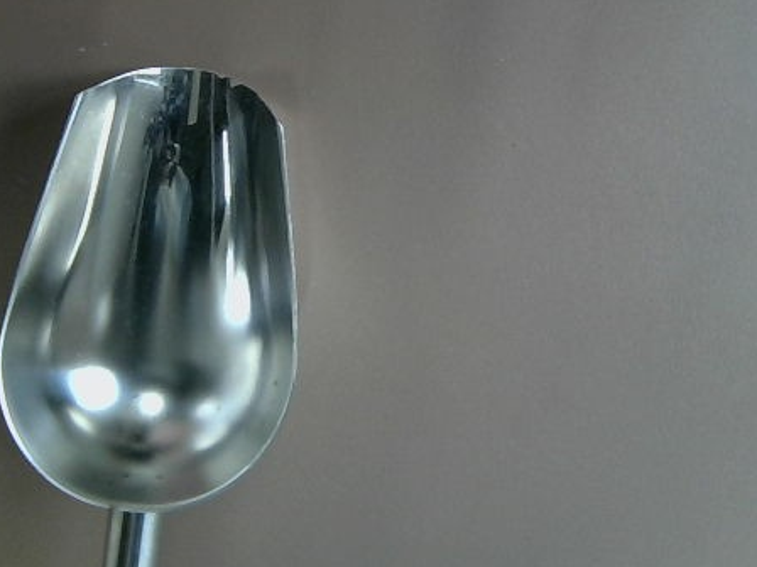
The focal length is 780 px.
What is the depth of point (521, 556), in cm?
32.8
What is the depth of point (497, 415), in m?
0.32
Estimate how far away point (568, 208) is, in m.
0.30
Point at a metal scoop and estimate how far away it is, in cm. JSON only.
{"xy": [146, 348], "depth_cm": 27.4}
